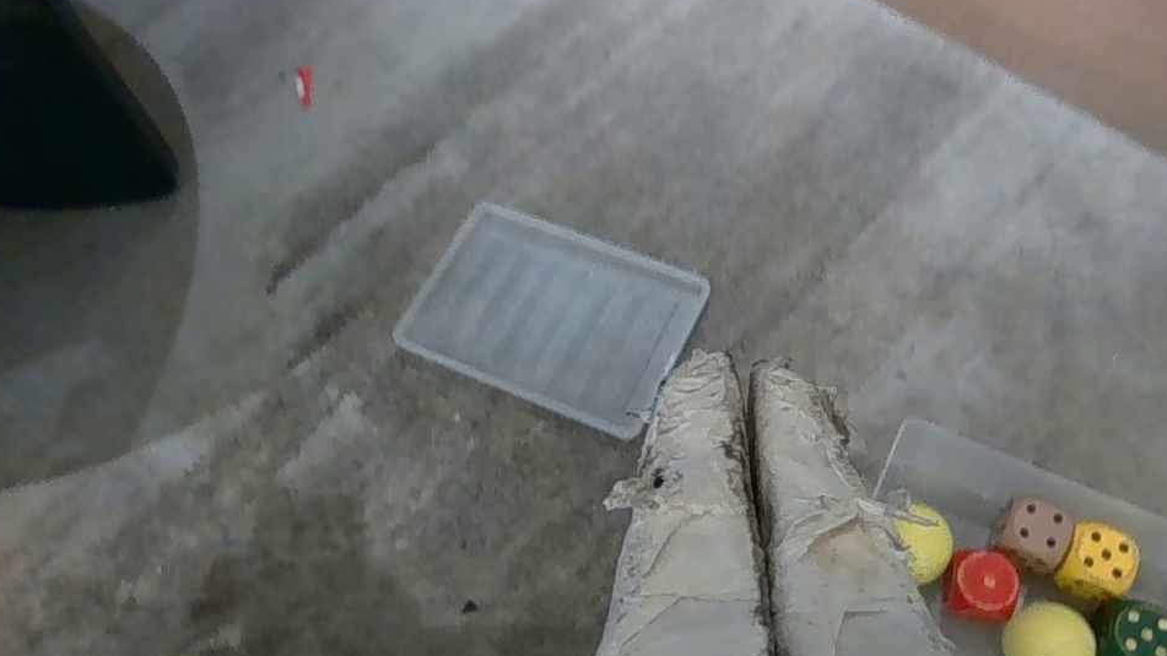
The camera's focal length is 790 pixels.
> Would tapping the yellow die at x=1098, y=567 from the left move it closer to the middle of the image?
no
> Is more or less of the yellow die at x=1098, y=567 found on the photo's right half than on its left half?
more
